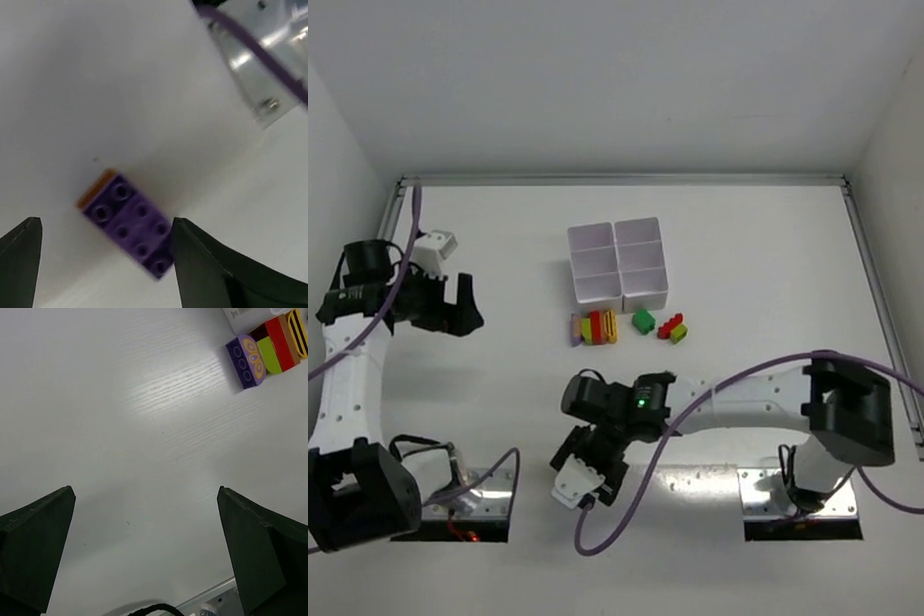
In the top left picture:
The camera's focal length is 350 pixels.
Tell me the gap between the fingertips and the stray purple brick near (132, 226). ~5 centimetres
